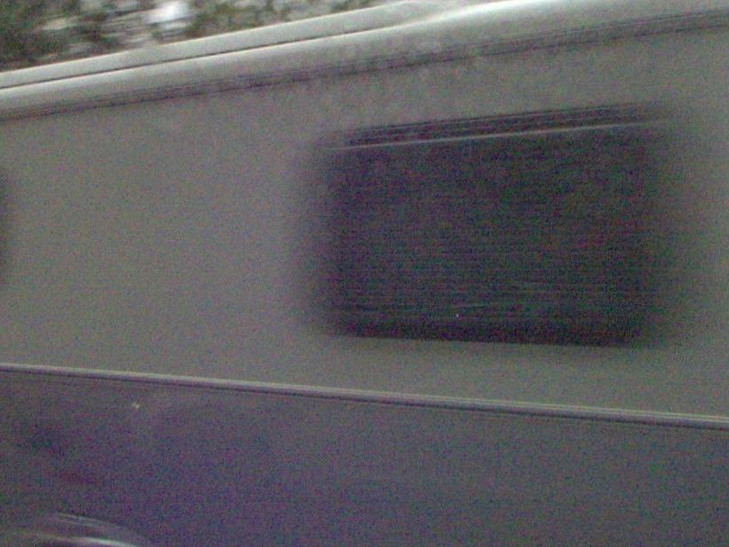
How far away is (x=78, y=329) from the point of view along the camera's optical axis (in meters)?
2.63

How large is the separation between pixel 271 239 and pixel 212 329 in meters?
0.30

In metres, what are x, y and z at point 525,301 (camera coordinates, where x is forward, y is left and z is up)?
(2.08, -0.36, -0.06)

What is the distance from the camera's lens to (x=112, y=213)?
2.67 m

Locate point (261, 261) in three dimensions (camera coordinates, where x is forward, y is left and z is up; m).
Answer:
(2.37, 0.29, 0.03)

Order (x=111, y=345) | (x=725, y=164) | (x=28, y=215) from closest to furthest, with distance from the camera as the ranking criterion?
(x=725, y=164)
(x=111, y=345)
(x=28, y=215)

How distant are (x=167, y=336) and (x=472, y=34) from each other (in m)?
1.15

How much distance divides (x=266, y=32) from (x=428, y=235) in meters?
0.89

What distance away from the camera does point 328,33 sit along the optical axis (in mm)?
2370

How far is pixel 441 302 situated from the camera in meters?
2.17

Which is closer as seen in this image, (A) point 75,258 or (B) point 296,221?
(B) point 296,221

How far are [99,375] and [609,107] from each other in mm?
1574

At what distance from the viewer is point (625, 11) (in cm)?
204

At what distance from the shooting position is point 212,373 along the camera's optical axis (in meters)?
2.39

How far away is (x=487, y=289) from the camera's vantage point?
6.97 feet

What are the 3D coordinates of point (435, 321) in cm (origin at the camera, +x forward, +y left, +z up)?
(217, -17, -11)

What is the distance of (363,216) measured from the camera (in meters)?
2.26

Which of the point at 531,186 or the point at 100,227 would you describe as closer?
the point at 531,186

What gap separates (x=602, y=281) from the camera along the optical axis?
2071 millimetres

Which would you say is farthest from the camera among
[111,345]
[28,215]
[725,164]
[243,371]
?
[28,215]

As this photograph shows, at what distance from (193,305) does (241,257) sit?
206mm

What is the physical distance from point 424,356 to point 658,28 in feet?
2.88

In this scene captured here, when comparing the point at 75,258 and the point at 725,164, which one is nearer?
the point at 725,164
